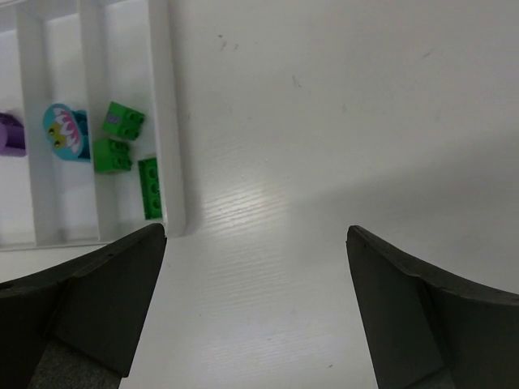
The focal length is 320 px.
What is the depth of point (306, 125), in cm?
31.0
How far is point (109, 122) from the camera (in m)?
0.315
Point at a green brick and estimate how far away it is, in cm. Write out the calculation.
Position in the image: (113, 154)
Edges: (94, 157), (129, 154)
Size in the image = sqrt((129 - 94)^2 + (157 - 154)^2) = 35 px
Real size: about 3.5 cm
Distance = focal length * real size / size in the image = 320 * 3.5 / 35 = 32.0 cm
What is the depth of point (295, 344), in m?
0.313
